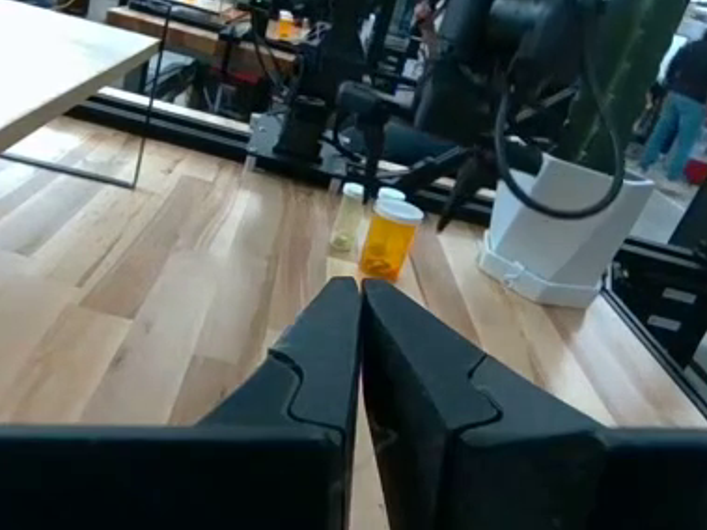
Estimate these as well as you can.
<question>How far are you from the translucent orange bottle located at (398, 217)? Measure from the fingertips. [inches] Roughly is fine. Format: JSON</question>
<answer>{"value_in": 18}</answer>
